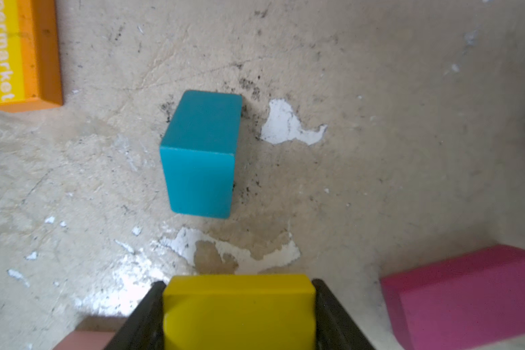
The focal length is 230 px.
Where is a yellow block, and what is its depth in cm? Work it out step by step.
Position in the image: (236, 320)
Endpoints: (163, 322), (315, 320)
Size in the image = √((315 - 163)² + (322 - 320)²) = 152 px
True size ≈ 5.1 cm
Depth = focal length · true size / size in the image = 230 · 5.1 / 152 = 7.7 cm
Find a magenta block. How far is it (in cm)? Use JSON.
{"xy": [475, 299], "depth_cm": 9.4}
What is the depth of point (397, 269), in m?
0.11
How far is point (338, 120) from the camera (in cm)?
11.2
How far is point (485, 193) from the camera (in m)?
0.11
